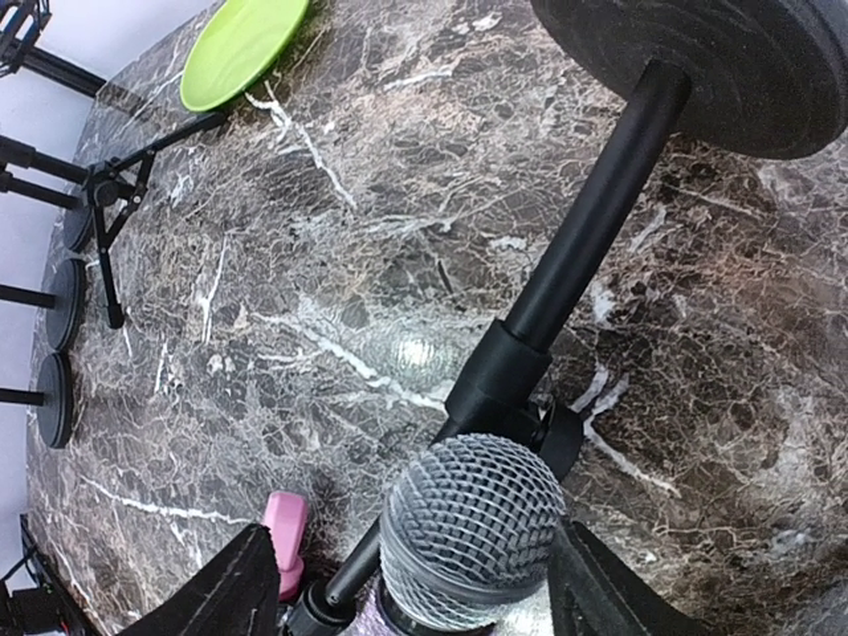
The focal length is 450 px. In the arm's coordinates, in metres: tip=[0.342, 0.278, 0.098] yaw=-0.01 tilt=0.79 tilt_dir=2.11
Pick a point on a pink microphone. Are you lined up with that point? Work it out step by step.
Pink microphone: pixel (286, 510)
Going straight down, the gripper lands at: (413, 549)
Gap right in the image ≈ -0.101 m
Gap up in the image ≈ -0.016 m (as if seen from straight overhead; perspective puts the point's pixel above the landing spot)
Image right, in the arm's axes = (cos(yaw), sin(yaw)) = (cos(-0.01), sin(-0.01)) = (1.000, -0.010)
Image up, in the arm's axes = (-sin(yaw), cos(yaw)) = (0.010, 1.000)
Move = gap right × image right + gap up × image up = -0.101 × (1.000, -0.010) + (-0.016) × (0.010, 1.000) = (-0.101, -0.015) m
New position = tip + move = (0.342, 0.278) + (-0.101, -0.015) = (0.241, 0.263) m
Length of the move = √((-0.101)² + (-0.015)²) = 0.102 m
Lined up (within 0.02 m)? 0.102 ≥ 0.02, so no
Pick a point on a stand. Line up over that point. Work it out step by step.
Stand: pixel (101, 184)
Going straight down, the gripper lands at: (413, 549)
Gap right in the image ≈ -0.291 m
Gap up in the image ≈ 0.194 m
Image right, in the arm's axes = (cos(yaw), sin(yaw)) = (cos(-0.01), sin(-0.01)) = (1.000, -0.010)
Image up, in the arm's axes = (-sin(yaw), cos(yaw)) = (0.010, 1.000)
Move = gap right × image right + gap up × image up = -0.291 × (1.000, -0.010) + 0.194 × (0.010, 1.000) = (-0.289, 0.197) m
New position = tip + move = (0.342, 0.278) + (-0.289, 0.197) = (0.053, 0.475) m
Length of the move = √((-0.289)² + 0.197²) = 0.350 m
Lined up to begin with (within 0.02 m)? 0.350 ≥ 0.02, so no
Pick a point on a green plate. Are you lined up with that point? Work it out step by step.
Green plate: pixel (248, 32)
Going straight down, the gripper lands at: (413, 549)
Gap right in the image ≈ -0.194 m
Gap up in the image ≈ 0.332 m
Image right, in the arm's axes = (cos(yaw), sin(yaw)) = (cos(-0.01), sin(-0.01)) = (1.000, -0.010)
Image up, in the arm's axes = (-sin(yaw), cos(yaw)) = (0.010, 1.000)
Move = gap right × image right + gap up × image up = -0.194 × (1.000, -0.010) + 0.332 × (0.010, 1.000) = (-0.191, 0.334) m
New position = tip + move = (0.342, 0.278) + (-0.191, 0.334) = (0.151, 0.612) m
Length of the move = √((-0.191)² + 0.334²) = 0.385 m
Lined up (within 0.02 m)? 0.385 ≥ 0.02, so no
